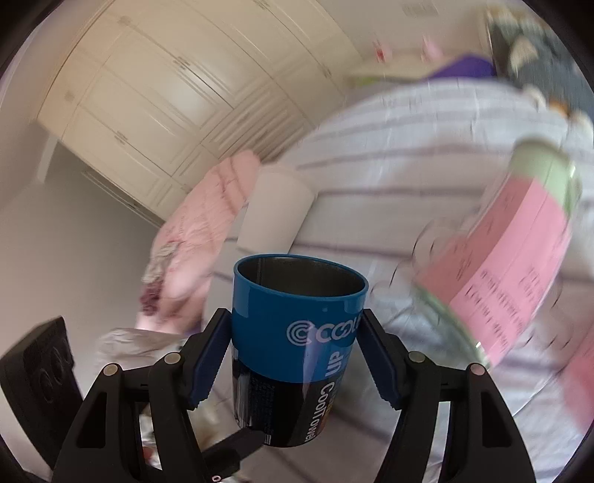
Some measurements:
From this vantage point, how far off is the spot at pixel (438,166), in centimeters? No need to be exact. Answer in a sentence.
The z-distance from the camera to the spot at pixel (438,166) is 18 cm.
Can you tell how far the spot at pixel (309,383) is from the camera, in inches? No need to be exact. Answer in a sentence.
Looking through the camera, the spot at pixel (309,383) is about 4 in away.
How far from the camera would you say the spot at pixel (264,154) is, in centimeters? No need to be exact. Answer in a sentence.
The spot at pixel (264,154) lies at roughly 185 cm from the camera.
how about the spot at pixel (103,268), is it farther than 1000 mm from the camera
Yes.
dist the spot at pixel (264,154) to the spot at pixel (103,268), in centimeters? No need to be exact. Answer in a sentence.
distance from the spot at pixel (264,154) to the spot at pixel (103,268) is roughly 256 cm
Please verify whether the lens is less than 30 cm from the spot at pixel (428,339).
Yes.
